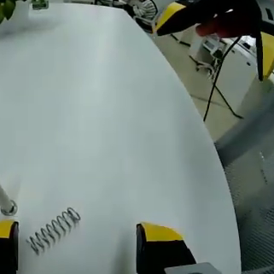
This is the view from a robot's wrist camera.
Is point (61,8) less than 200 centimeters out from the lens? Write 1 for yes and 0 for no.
1
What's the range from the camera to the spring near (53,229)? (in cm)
I'd say 13.1 centimeters.
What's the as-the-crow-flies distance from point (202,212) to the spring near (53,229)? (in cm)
They're about 16.5 centimeters apart.
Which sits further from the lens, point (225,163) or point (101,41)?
Point (101,41) is deeper.
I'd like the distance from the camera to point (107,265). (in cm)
I'd estimate 12.6 centimeters.
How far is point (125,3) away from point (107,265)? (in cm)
Approximately 337.2 centimeters.
